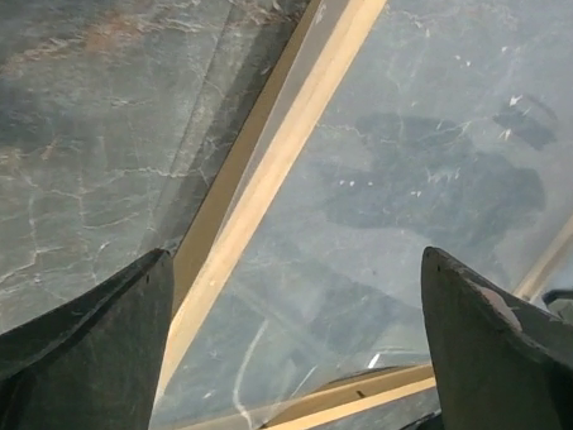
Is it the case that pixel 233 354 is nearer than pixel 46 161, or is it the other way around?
pixel 46 161

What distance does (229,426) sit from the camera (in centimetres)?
30.9

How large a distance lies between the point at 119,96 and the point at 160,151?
0.081ft

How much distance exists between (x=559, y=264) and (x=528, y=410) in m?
0.559

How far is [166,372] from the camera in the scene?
0.230 metres

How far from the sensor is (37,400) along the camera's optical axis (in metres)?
0.074

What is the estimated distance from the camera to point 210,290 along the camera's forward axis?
20.8 cm

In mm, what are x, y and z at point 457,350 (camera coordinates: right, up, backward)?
(35, -28, -113)

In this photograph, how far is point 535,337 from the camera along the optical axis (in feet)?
0.279

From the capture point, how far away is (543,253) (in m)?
0.513

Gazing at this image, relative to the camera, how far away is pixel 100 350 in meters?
0.096

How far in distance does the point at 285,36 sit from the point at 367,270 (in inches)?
6.60

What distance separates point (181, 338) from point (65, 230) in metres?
0.069

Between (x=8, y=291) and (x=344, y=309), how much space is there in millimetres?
194

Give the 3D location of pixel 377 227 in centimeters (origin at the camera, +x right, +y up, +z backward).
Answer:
(4.8, -0.6, -28.7)

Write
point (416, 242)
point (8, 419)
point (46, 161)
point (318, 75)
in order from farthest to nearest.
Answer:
point (416, 242), point (318, 75), point (46, 161), point (8, 419)

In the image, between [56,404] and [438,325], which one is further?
[438,325]

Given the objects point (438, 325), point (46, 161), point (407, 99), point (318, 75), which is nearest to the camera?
point (438, 325)

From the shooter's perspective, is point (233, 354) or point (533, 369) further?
point (233, 354)

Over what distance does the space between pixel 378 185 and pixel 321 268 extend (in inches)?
2.02

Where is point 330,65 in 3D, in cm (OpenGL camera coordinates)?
(1.4, 4.8, -17.3)

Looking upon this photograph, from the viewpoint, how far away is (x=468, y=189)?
32.6 cm

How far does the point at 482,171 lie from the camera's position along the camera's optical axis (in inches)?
12.73
